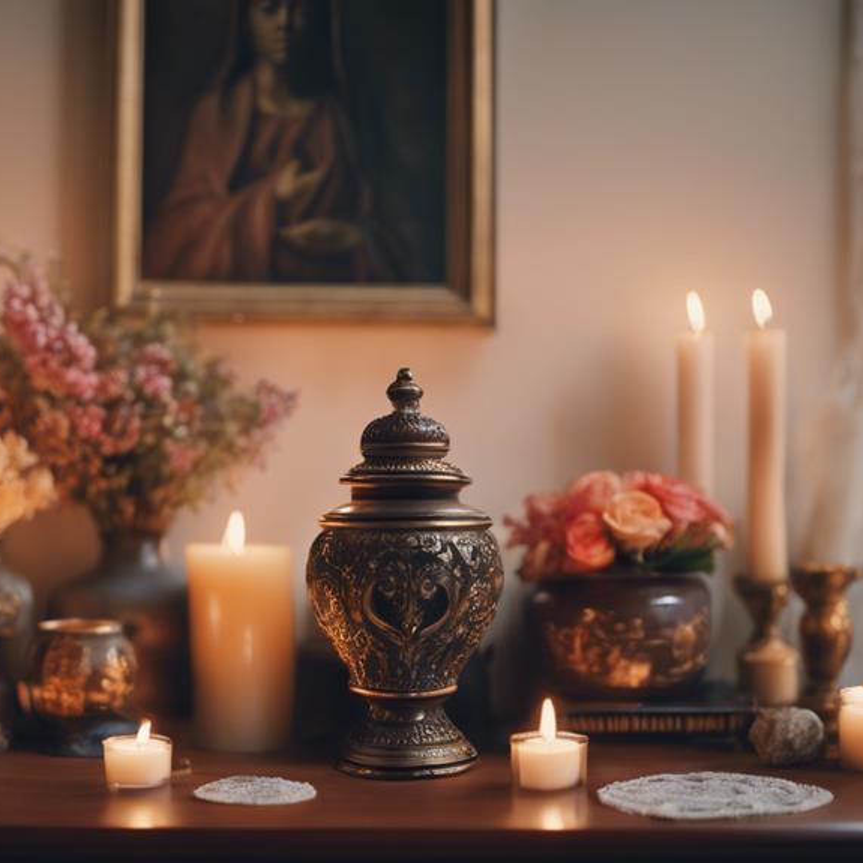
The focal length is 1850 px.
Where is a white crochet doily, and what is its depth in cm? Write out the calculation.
Location: (713, 794)
Endpoints: (598, 794), (830, 797)
Apparent span = √((830 − 598)² + (797 − 794)²) = 232 px
Real span ≈ 14.1 cm
Depth = focal length × real span ÷ apparent span = 1850 × 14.1 ÷ 232 = 112.4 cm
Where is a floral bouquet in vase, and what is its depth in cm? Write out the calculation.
Location: (119, 443)
Endpoints: (51, 270), (188, 700)
Apparent span = √((188 − 51)² + (700 − 270)²) = 451 px
Real span ≈ 32.4 cm
Depth = focal length × real span ÷ apparent span = 1850 × 32.4 ÷ 451 = 132.9 cm
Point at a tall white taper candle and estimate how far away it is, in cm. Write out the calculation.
Location: (767, 448)
Endpoints: (764, 293), (770, 580)
Apparent span = √((770 − 764)² + (580 − 293)²) = 287 px
Real span ≈ 21.0 cm
Depth = focal length × real span ÷ apparent span = 1850 × 21.0 ÷ 287 = 135.4 cm
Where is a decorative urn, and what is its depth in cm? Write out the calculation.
Location: (404, 592)
Endpoints: (404, 368), (404, 776)
Apparent span = 776 − 368 = 408 px
Real span ≈ 26.0 cm
Depth = focal length × real span ÷ apparent span = 1850 × 26.0 ÷ 408 = 117.9 cm
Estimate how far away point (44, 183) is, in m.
1.43
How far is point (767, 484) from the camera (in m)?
1.36
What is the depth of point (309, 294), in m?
1.41
